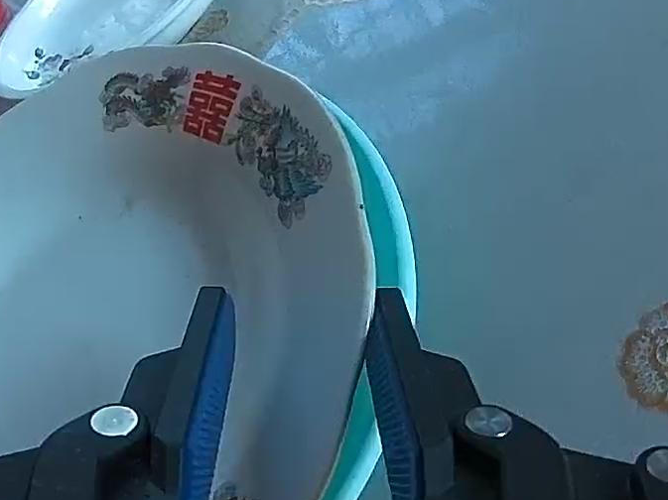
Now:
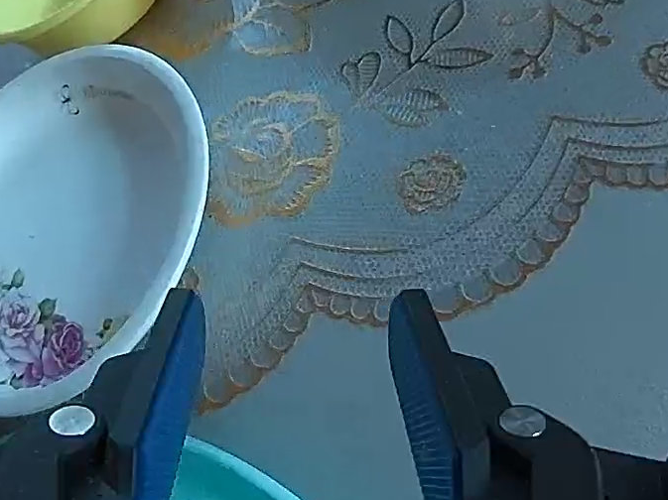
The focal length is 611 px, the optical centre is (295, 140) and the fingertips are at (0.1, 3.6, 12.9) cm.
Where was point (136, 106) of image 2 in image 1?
out of view
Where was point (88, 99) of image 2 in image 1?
out of view
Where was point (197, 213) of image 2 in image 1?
out of view
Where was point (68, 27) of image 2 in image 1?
out of view
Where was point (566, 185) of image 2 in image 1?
out of view
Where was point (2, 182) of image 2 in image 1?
[82, 4]
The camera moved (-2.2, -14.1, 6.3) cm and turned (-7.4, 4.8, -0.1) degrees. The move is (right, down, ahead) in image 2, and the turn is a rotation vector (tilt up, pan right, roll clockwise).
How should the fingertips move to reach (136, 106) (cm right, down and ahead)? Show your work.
In image 1: out of view, so can't triangulate
Depth by eye ≈ 23.6 cm
Right of the camera ≈ -6.3 cm
Down from the camera ≈ -1.3 cm
Offset = (right, down, depth) - fingertips = (-6.3, -1.3, 23.6) - (0.1, 3.6, 12.9) = (-6.4, -4.9, 10.7) cm
Between the fingers? no
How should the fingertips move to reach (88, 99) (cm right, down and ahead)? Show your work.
In image 1: out of view, so can't triangulate
Depth by eye ≈ 25.2 cm
Right of the camera ≈ -8.9 cm
Down from the camera ≈ -1.8 cm
Offset = (right, down, depth) - fingertips = (-8.9, -1.8, 25.2) - (0.1, 3.6, 12.9) = (-9.0, -5.4, 12.3) cm
Between the fingers? no
